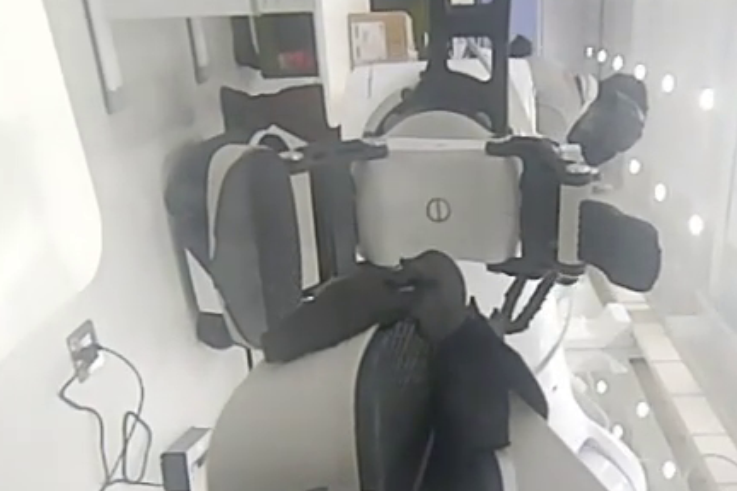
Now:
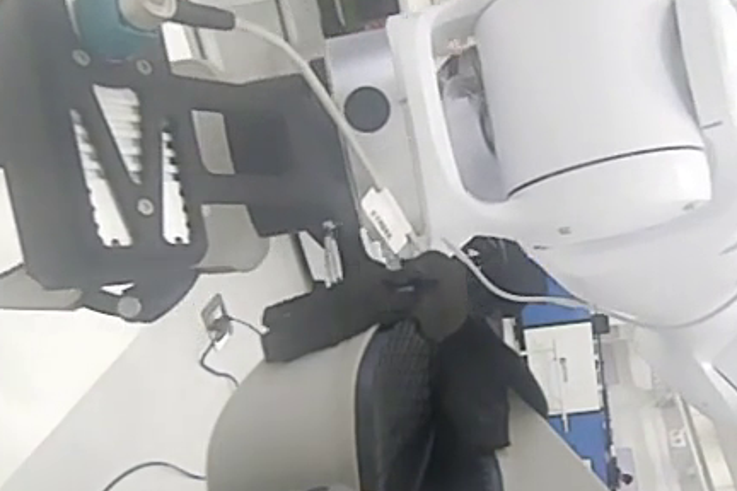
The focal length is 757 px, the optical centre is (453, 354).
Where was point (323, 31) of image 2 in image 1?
[235, 58]
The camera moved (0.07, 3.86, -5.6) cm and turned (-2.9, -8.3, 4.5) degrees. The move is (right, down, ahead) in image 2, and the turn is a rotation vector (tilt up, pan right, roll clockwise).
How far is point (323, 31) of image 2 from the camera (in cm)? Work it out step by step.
Match in image 1: (235, 58)
Lens distortion: small
Without the rotation = (235, 58) rotated by (2.9, 8.3, -4.5) degrees = (323, 37)
Disparity in y = 37 − 31 = 6 px, too small to triangulate
Depth ≈ 291.9 cm
